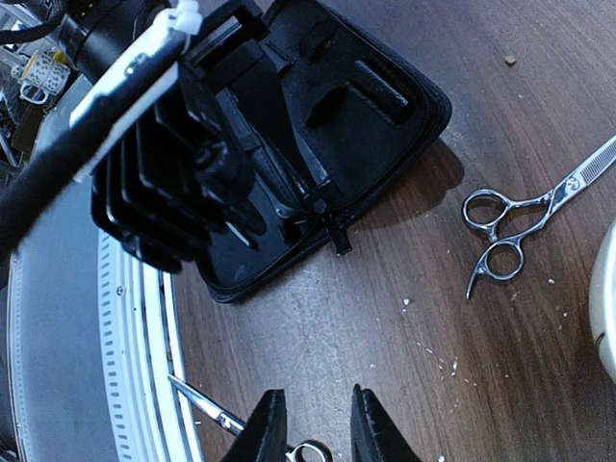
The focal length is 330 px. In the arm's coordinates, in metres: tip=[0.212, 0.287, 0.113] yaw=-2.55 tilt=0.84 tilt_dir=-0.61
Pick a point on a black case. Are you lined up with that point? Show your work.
Black case: pixel (367, 113)
Going straight down, the gripper lands at: (381, 373)
Gap right in the picture ≈ 0.010 m (measured in the arm's xy plane; from this camera angle, the point appears left of the landing spot)
Gap up in the picture ≈ 0.160 m
Picture right, in the arm's axes = (cos(yaw), sin(yaw)) = (cos(-2.55), sin(-2.55)) = (-0.830, -0.558)
Picture up, in the arm's axes = (-sin(yaw), cos(yaw)) = (0.558, -0.830)
Move = gap right × picture right + gap up × picture up = 0.010 × (-0.830, -0.558) + 0.160 × (0.558, -0.830) = (0.081, -0.138) m
Target = tip + move = (0.212, 0.287) + (0.081, -0.138) = (0.293, 0.149) m
Distance to move = √(0.081² + (-0.138)²) = 0.160 m
Lined up (within 0.02 m)? 0.160 ≥ 0.02, so no
